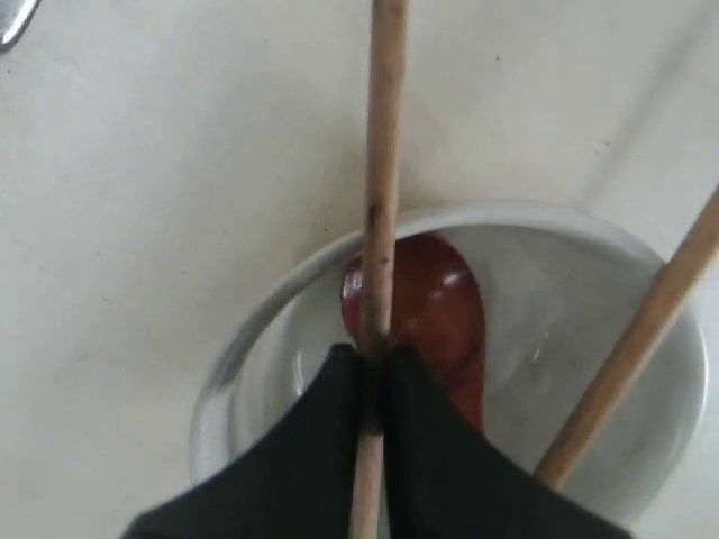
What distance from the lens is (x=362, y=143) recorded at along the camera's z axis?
15.9cm

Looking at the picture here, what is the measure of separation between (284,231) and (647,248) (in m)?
0.12

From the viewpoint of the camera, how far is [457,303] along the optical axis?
0.16m

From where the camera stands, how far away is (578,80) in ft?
0.53

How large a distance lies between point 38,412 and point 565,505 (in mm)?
174

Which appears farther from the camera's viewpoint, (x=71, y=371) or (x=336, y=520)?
(x=71, y=371)

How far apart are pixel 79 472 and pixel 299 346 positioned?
0.293 ft

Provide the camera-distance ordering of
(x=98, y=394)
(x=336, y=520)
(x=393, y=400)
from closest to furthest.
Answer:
(x=336, y=520) → (x=393, y=400) → (x=98, y=394)

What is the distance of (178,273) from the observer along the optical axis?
6.58 inches

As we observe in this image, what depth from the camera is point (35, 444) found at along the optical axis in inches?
7.25

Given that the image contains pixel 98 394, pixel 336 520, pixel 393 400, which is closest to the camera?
pixel 336 520

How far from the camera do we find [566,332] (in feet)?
0.63

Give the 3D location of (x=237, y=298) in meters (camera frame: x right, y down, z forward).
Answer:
(-0.038, 0.016, 0.173)

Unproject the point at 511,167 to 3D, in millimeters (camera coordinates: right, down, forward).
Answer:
(47, -24, 169)

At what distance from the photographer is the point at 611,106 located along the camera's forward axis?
166 millimetres

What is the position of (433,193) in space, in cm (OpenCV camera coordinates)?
(2.3, -1.6, 16.8)

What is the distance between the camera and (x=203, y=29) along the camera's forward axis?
14.2cm

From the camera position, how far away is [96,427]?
18.5 cm

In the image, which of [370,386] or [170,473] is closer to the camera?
[370,386]

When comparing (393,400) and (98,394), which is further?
(98,394)

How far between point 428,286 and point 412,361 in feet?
0.15

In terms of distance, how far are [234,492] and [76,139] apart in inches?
4.69

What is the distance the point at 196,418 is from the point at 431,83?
0.430 feet
